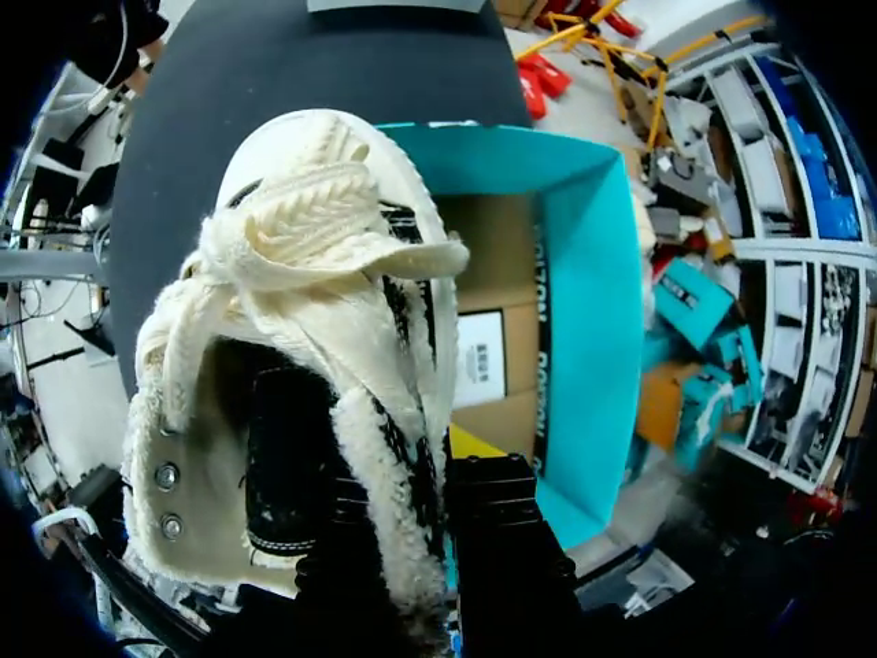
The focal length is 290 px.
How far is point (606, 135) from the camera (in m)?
1.131
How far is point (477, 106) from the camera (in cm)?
30.3
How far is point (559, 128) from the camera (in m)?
1.077
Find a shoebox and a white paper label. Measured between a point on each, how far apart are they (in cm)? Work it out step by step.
Shoebox: at (565, 288), depth ≈ 29.0 cm
White paper label: at (480, 348), depth ≈ 34.0 cm
Offset in the image plane ≈ 11.0 cm
Depth offset = 34.0 - 29.0 = 5.0 cm
Total distance = sqrt(offset in the image plane^2 + depth offset^2) = sqrt(11.0^2 + 5.0^2) = 12.1 cm
